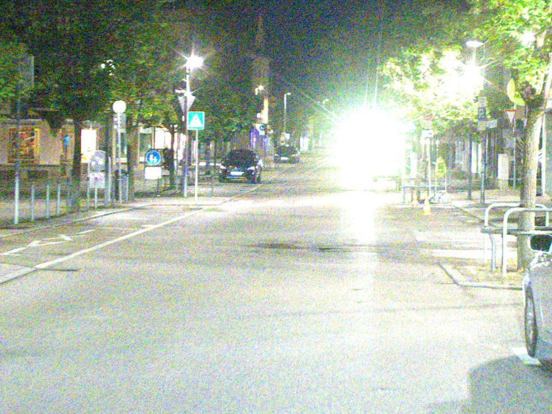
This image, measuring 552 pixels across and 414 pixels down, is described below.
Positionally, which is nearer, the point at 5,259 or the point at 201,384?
the point at 201,384

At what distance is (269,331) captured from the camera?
49.6 ft

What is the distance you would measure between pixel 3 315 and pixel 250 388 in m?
5.66

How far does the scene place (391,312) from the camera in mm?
17111

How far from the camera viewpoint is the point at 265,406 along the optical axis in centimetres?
1053

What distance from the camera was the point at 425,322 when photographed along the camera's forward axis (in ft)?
53.2

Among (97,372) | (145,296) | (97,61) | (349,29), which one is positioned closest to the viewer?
(97,372)

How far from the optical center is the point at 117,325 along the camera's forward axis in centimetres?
1555

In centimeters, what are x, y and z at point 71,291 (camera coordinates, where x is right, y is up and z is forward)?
(-228, -93, 1941)

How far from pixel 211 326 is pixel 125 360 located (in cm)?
271

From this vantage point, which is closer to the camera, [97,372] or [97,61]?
[97,372]

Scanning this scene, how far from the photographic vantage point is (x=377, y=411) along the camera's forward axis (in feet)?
34.7

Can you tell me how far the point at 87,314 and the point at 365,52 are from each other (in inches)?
2274

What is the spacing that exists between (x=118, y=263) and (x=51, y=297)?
5690mm

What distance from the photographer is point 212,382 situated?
38.4ft

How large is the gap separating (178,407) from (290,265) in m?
13.6

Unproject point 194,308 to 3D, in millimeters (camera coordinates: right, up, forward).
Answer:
(-803, -999, 17231)

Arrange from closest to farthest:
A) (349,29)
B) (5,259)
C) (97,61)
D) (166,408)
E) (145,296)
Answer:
(166,408) → (145,296) → (5,259) → (97,61) → (349,29)

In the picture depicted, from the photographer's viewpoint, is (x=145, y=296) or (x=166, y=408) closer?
(x=166, y=408)

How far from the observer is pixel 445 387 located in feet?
38.3

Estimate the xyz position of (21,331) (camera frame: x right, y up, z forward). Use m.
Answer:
(-2.21, -1.07, 15.11)

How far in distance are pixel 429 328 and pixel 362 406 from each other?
196 inches

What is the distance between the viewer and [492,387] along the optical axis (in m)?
11.6
